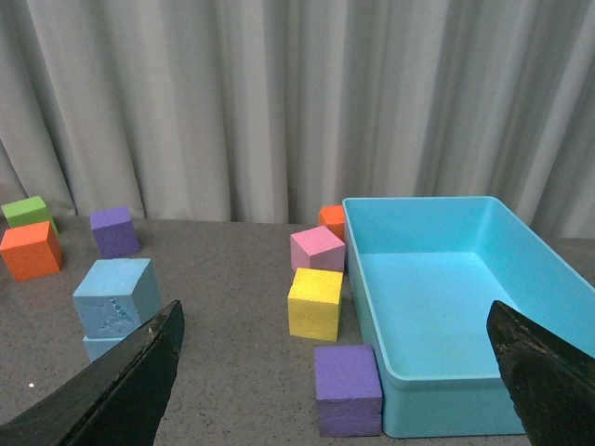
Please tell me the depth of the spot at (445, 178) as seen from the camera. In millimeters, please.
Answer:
Roughly 701 millimeters.
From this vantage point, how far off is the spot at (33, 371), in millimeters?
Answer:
The camera is 419 millimeters from the spot at (33, 371).
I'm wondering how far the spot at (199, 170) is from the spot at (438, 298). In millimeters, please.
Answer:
446 millimeters or so.
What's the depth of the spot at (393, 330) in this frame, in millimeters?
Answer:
Estimated at 464 millimeters.
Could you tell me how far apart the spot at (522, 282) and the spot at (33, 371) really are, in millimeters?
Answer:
About 611 millimeters apart.
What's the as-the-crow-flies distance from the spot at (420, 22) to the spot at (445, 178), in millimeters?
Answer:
About 282 millimeters apart.
